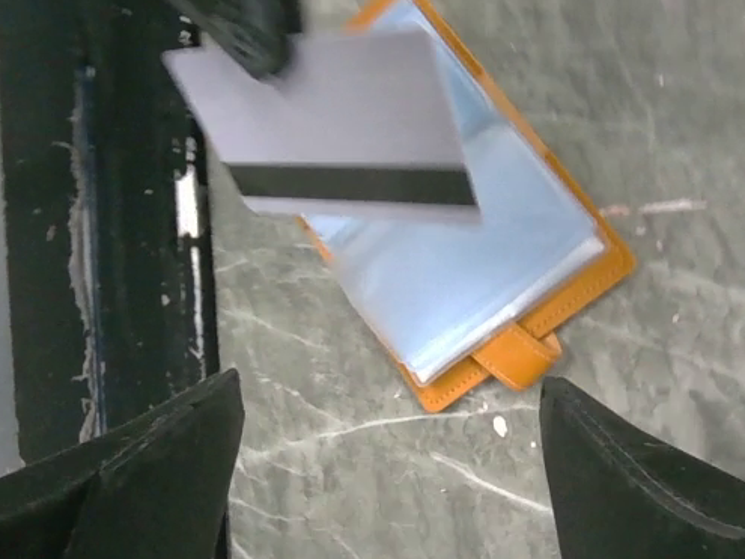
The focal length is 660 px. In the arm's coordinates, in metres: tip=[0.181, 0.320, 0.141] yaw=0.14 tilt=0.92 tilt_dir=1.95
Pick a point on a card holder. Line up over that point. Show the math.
Card holder: at (513, 354)
Going straight down, the gripper lands at: (488, 360)
Error right in the image ~ 0.010 m
Error up in the image ~ 0.003 m
Image right, in the arm's axes = (cos(yaw), sin(yaw)) = (cos(0.14), sin(0.14)) = (0.990, 0.140)
Image up, in the arm's axes = (-sin(yaw), cos(yaw)) = (-0.140, 0.990)
Move = error right * image right + error up * image up = 0.010 * (0.990, 0.140) + 0.003 * (-0.140, 0.990) = (0.009, 0.004) m
Target = tip + move = (0.181, 0.320) + (0.009, 0.004) = (0.190, 0.324) m
Distance to move = sqrt(0.009**2 + 0.004**2) = 0.010 m
Already lined up (within 0.02 m)? 0.010 < 0.02, so yes
